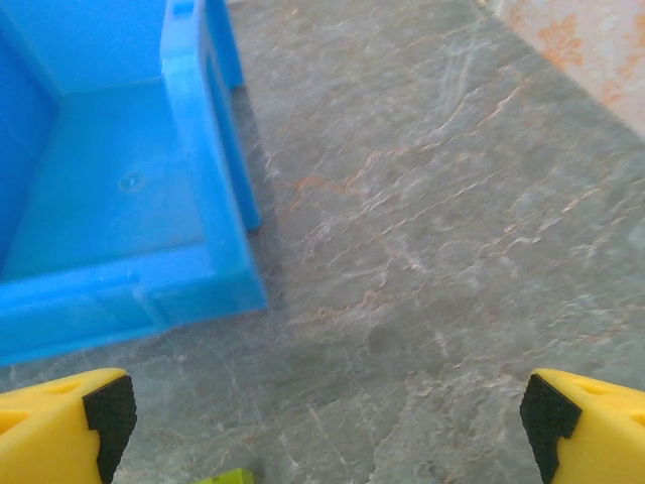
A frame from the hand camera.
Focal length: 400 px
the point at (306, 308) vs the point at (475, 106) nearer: the point at (306, 308)
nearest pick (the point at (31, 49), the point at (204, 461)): the point at (204, 461)
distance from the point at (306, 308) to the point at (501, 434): 9.4 cm
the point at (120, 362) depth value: 17.5 cm
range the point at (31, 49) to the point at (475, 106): 30.7 cm
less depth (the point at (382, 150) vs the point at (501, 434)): the point at (501, 434)
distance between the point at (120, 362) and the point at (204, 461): 6.0 cm
